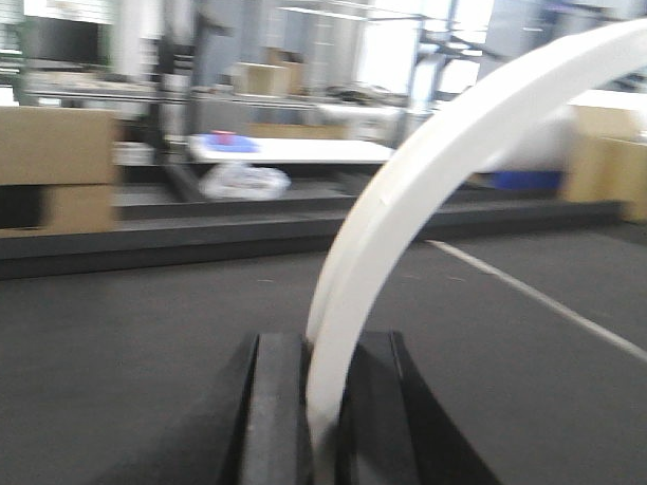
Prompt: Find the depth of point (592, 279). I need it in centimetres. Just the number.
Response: 115.3

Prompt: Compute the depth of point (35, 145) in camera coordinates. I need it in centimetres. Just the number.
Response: 83.7

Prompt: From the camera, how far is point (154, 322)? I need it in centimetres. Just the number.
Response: 81.9

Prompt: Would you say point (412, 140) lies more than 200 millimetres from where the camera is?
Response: No.

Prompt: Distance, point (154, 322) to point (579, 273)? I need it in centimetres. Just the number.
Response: 91.4

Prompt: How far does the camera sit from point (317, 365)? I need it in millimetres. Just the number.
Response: 98

